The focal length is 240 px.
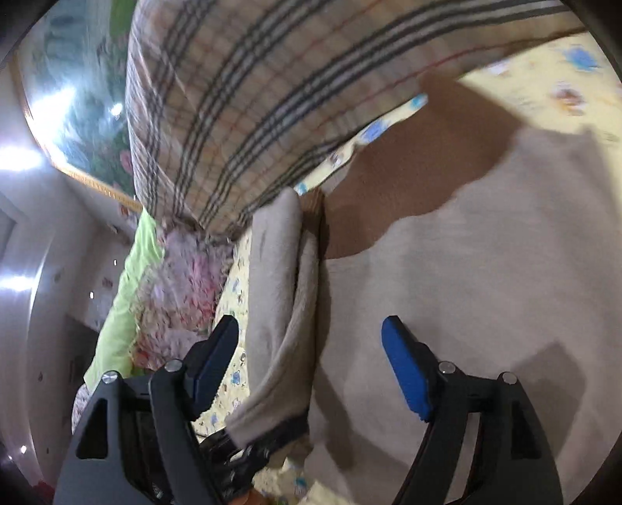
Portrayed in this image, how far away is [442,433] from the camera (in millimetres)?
45

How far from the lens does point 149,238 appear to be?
0.643 meters

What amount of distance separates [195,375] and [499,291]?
0.138 m

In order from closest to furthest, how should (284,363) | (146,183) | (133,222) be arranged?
(284,363), (146,183), (133,222)

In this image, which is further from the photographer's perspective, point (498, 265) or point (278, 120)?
point (278, 120)

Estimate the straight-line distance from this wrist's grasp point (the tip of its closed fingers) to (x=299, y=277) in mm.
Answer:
66

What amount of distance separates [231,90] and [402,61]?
192 mm

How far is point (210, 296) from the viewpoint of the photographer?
58.3cm

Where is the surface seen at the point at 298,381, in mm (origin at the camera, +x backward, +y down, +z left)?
(-159, 92, 7)

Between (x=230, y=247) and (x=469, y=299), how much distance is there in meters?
0.579

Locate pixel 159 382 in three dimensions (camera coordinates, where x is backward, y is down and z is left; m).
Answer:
(-0.062, 0.043, 0.051)

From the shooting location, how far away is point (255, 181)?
382 mm

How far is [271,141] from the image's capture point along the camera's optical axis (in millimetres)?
299

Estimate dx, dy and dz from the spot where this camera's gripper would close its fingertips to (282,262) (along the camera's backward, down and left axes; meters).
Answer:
(-0.064, -0.032, 0.022)

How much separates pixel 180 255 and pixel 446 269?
646 millimetres

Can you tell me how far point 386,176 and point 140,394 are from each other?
204 mm

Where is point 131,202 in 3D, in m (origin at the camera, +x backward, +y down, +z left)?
(-1.159, -0.338, 1.091)

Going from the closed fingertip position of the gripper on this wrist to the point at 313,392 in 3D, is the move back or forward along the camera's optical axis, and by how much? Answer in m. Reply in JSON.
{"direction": "forward", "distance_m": 0.041}

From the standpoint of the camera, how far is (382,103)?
0.208 m

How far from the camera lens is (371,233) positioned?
17.9cm

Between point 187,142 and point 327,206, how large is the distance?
0.255 metres

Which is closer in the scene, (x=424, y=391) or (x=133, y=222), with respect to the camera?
(x=424, y=391)

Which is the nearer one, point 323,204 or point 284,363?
point 284,363

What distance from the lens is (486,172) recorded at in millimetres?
106

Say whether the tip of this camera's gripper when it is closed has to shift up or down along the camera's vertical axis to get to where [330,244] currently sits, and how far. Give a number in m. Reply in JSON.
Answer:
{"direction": "up", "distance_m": 0.048}

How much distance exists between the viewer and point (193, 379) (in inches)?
2.67

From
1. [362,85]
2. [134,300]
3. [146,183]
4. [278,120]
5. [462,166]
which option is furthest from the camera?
[134,300]
